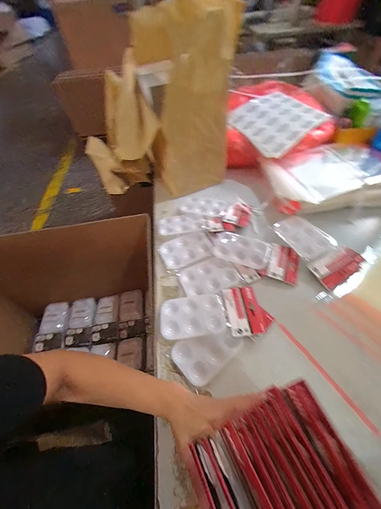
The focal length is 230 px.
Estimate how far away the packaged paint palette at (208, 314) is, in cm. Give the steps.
Opposite edges: (160, 330), (271, 321)
Actual size ≈ 22.1 cm
Size in the image = √((271 - 160)² + (330 - 321)²) = 111 px
Distance = focal length · actual size / size in the image = 230 · 22.1 / 111 = 45.8 cm
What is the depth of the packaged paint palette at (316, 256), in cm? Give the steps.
Opposite edges: (289, 217), (346, 281)
Actual size ≈ 20.1 cm
Size in the image = √((346 - 289)² + (281 - 217)²) = 86 px
Distance = focal length · actual size / size in the image = 230 · 20.1 / 86 = 53.8 cm
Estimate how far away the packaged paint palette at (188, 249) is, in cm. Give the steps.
Opposite edges: (162, 260), (210, 240)
Actual size ≈ 12.9 cm
Size in the image = √((210 - 162)² + (260 - 240)²) = 52 px
Distance = focal length · actual size / size in the image = 230 · 12.9 / 52 = 57.1 cm
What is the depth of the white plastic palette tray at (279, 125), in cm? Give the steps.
Opposite edges: (263, 156), (321, 110)
Actual size ≈ 22.5 cm
Size in the image = √((321 - 263)² + (156 - 110)²) = 74 px
Distance = focal length · actual size / size in the image = 230 · 22.5 / 74 = 69.9 cm
